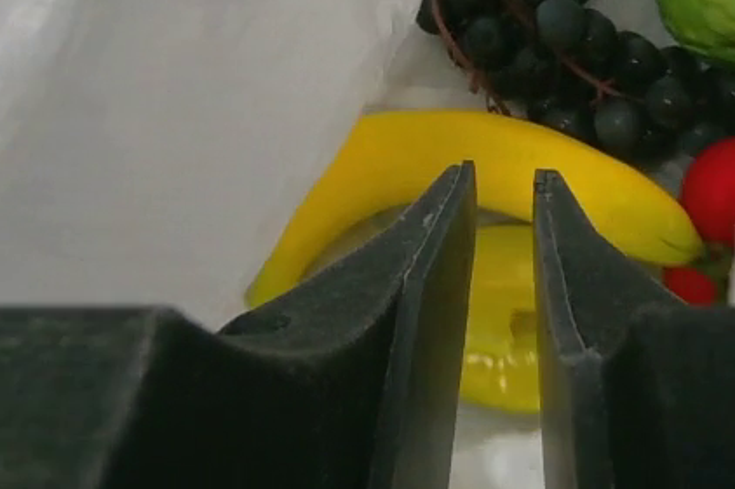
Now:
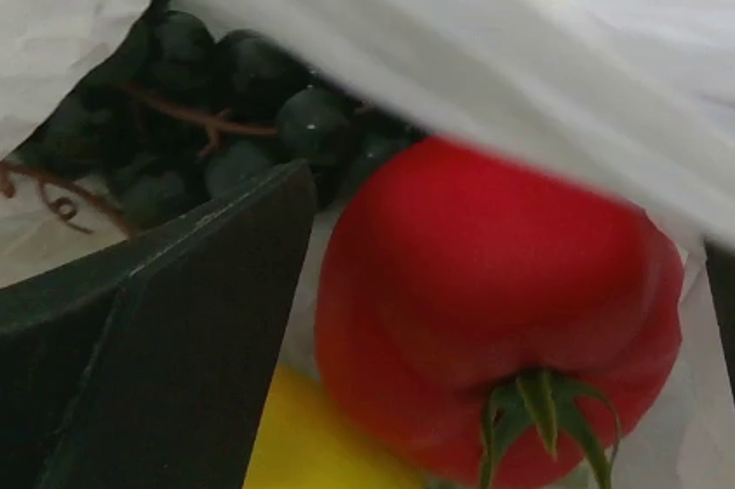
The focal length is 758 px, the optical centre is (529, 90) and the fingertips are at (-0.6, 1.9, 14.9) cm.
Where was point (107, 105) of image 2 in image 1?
[546, 58]
